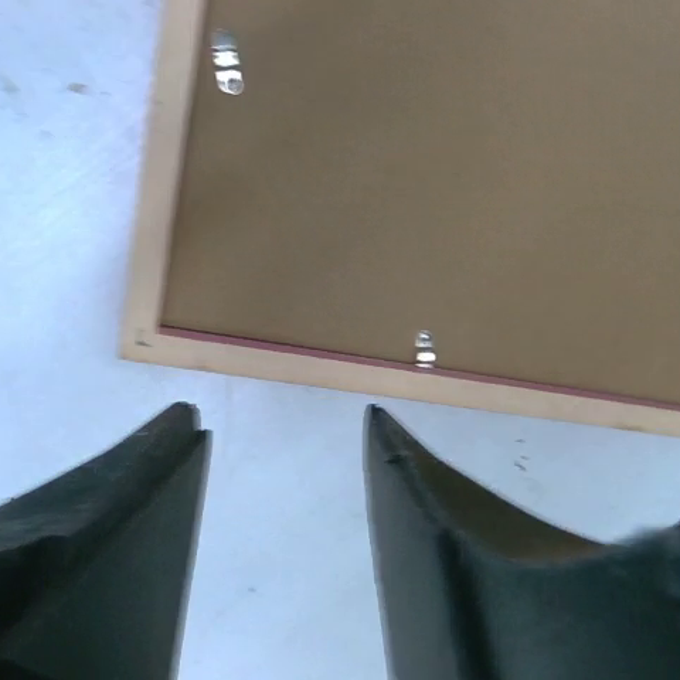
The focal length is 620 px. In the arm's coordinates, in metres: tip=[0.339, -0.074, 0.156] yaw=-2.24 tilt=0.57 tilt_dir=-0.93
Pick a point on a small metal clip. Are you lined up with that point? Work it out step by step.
Small metal clip: at (422, 343)
Spot straight below the gripper: (242, 280)
Error right in the picture ≈ 0.091 m
Error up in the picture ≈ -0.035 m
Picture right, in the arm's axes = (cos(yaw), sin(yaw)) = (cos(-2.24), sin(-2.24)) = (-0.620, -0.784)
Picture up, in the arm's axes = (-sin(yaw), cos(yaw)) = (0.784, -0.620)
Move = error right × picture right + error up × picture up = 0.091 × (-0.620, -0.784) + (-0.035) × (0.784, -0.620) = (-0.084, -0.050) m
New position = tip + move = (0.339, -0.074) + (-0.084, -0.050) = (0.255, -0.124) m
Length of the move = √((-0.084)² + (-0.050)²) = 0.098 m
Lined up (within 0.02 m)? 0.098 ≥ 0.02, so no
